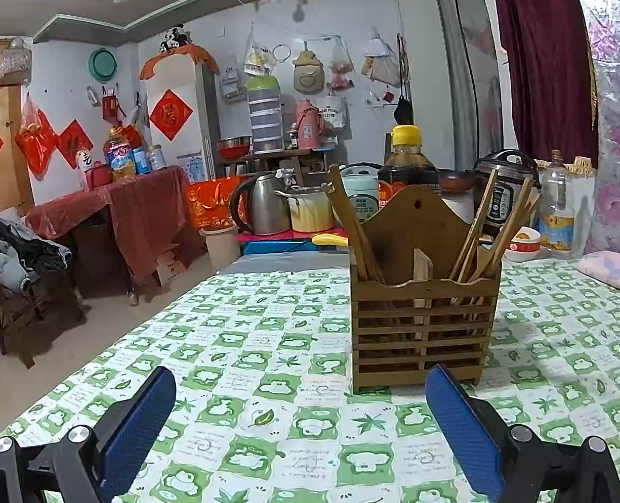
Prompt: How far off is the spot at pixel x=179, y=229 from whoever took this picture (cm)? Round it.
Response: 201 centimetres.

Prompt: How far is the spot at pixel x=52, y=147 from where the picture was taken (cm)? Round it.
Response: 170 centimetres.

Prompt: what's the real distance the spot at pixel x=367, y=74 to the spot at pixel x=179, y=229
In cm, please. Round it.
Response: 182 centimetres.

